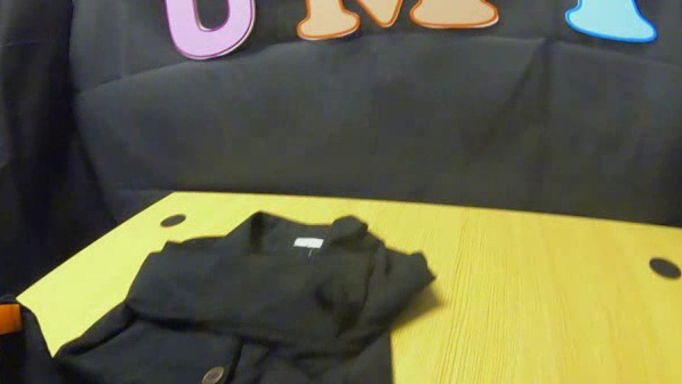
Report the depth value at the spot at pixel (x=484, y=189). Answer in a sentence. Relative to the camera, the spot at pixel (x=484, y=189) sits at a depth of 26.0 inches.
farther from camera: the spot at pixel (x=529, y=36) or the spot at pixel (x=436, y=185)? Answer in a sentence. Between the spot at pixel (x=529, y=36) and the spot at pixel (x=436, y=185), the more distant from the lens is the spot at pixel (x=436, y=185).
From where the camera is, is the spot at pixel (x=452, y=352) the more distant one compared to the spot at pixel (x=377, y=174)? no
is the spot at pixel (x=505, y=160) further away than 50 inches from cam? no
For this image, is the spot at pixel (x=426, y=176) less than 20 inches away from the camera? no
